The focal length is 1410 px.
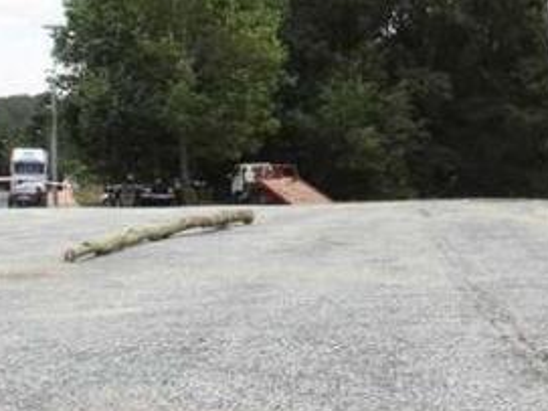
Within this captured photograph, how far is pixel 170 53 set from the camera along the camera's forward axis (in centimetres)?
5091

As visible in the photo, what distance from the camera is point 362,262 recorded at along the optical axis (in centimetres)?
1090

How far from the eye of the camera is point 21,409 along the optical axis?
5.13 metres

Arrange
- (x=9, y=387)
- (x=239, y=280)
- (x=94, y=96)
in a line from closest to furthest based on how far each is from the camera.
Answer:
(x=9, y=387)
(x=239, y=280)
(x=94, y=96)

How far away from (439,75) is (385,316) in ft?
166

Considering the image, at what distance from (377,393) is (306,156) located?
1999 inches

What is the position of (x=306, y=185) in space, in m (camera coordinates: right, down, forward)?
(1.21, -0.75, 51.99)

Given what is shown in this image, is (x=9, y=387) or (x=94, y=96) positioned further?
(x=94, y=96)

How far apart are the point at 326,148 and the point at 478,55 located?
8.78 metres

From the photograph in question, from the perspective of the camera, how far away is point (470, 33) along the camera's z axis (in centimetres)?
5824

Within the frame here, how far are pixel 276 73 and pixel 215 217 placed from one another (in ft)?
121

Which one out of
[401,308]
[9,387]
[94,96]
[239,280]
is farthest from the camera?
[94,96]

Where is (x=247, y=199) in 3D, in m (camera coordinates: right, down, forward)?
(-0.83, -0.21, 46.69)

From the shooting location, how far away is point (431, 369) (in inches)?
224

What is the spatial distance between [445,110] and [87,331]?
52444 mm

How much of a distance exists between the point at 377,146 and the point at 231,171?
6.14m

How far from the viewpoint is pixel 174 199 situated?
52736mm

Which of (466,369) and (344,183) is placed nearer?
(466,369)

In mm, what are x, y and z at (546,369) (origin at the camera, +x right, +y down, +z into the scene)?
(1090, 657, 5595)

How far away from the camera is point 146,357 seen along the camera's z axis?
6.20 metres

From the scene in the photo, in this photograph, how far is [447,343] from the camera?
6.37m

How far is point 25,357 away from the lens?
629 cm

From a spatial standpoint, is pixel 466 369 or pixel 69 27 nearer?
pixel 466 369
